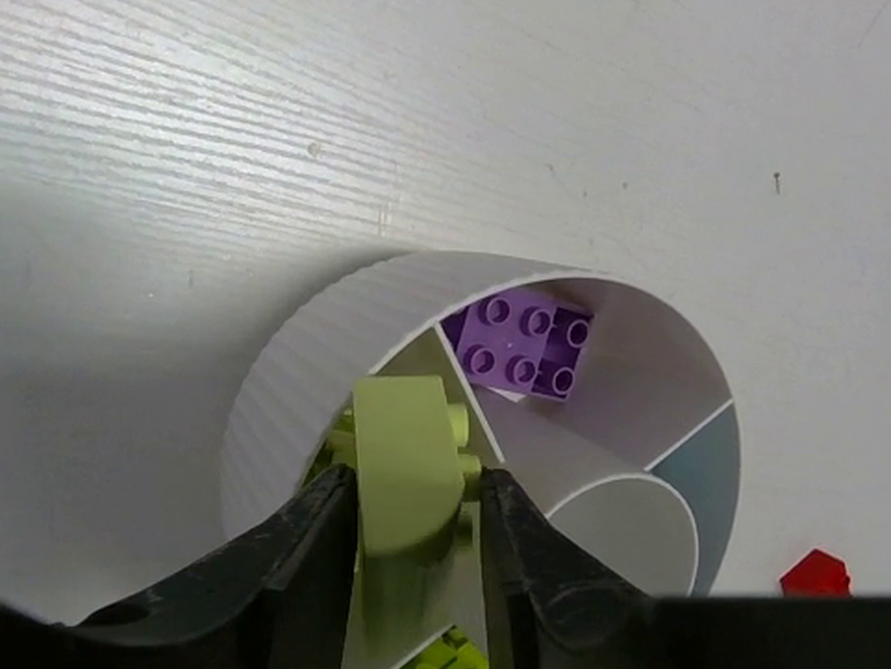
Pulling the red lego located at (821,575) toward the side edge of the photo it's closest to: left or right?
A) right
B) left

A

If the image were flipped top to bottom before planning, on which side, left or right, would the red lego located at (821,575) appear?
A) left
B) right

B

